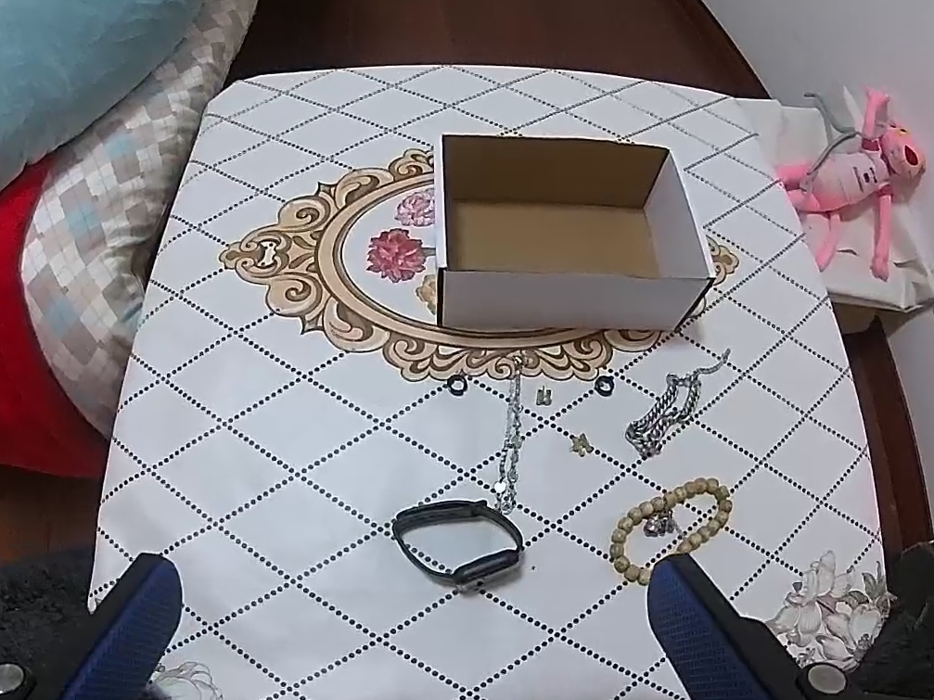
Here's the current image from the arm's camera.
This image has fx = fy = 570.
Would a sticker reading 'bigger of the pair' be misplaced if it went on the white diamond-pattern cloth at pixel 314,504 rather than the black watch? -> no
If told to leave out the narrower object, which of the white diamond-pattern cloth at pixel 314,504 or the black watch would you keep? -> the white diamond-pattern cloth
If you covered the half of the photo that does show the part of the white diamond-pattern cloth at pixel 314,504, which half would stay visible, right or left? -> right
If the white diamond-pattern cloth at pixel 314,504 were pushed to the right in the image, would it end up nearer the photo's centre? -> yes
